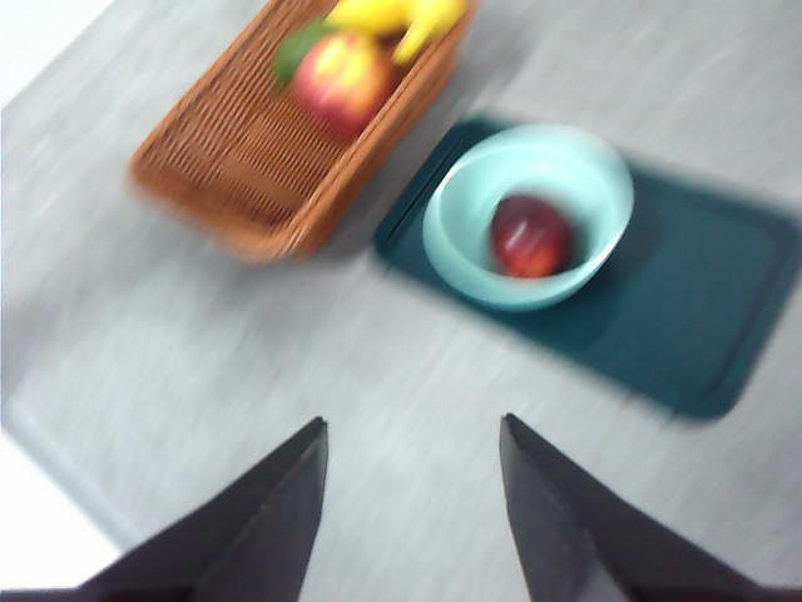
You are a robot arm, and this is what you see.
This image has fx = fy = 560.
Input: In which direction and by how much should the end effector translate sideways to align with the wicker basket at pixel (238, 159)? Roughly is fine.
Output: Left by 154 millimeters
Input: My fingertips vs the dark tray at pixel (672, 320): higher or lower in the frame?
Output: Lower
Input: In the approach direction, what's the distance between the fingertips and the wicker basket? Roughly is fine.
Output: Around 415 millimeters
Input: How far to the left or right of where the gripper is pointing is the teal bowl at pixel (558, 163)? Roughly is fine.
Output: Right by 98 millimeters
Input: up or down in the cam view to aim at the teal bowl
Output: Up
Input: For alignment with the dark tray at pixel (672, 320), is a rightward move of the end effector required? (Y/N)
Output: Y
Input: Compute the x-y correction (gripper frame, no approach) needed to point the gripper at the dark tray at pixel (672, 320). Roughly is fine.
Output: Right by 162 millimeters, then down by 68 millimeters
